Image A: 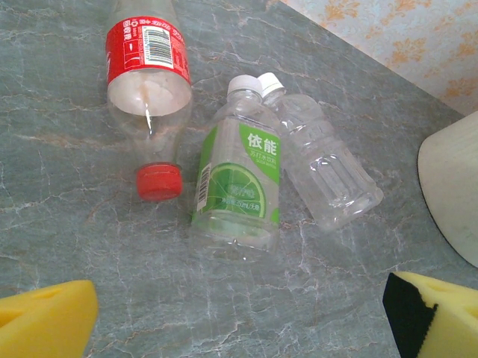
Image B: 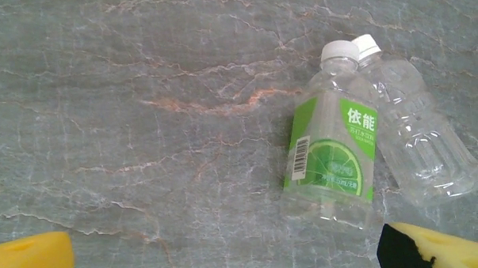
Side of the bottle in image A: left.
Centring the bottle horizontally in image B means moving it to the left.
